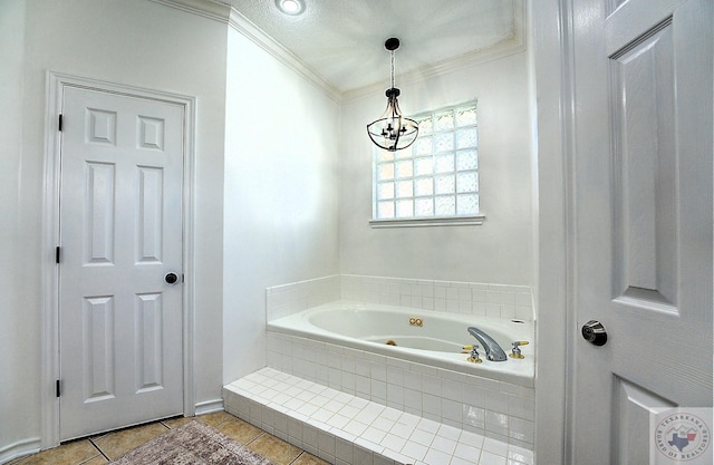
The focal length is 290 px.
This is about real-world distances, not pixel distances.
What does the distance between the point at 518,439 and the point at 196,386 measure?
6.15 feet

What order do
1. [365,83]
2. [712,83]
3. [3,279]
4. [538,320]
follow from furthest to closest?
[365,83] → [3,279] → [538,320] → [712,83]

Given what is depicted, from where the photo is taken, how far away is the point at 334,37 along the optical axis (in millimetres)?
2227

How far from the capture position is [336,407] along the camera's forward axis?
1.69 metres

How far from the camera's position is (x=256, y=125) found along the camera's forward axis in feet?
7.23

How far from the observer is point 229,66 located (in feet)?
6.59

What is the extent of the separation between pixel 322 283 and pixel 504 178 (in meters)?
1.88

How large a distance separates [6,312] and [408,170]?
9.48 ft

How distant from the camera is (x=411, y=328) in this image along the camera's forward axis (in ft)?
8.34

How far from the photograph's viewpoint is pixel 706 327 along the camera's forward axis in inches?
23.0

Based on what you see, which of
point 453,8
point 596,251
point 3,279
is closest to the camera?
point 596,251

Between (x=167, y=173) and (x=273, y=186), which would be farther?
(x=273, y=186)

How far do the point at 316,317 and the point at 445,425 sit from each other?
50.6 inches

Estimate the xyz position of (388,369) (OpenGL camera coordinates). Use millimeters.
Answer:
(189, -816, -1702)

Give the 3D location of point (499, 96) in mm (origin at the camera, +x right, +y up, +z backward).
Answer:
(1184, 1133, -2383)

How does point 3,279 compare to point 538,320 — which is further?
point 3,279

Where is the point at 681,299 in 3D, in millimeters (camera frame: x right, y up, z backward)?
(708, -146, -625)

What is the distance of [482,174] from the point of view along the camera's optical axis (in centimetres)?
244

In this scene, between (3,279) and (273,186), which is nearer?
(3,279)

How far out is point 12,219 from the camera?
1.48 metres

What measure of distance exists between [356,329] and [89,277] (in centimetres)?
195

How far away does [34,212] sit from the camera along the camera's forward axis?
1.52 metres

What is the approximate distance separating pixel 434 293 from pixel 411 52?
82.0 inches
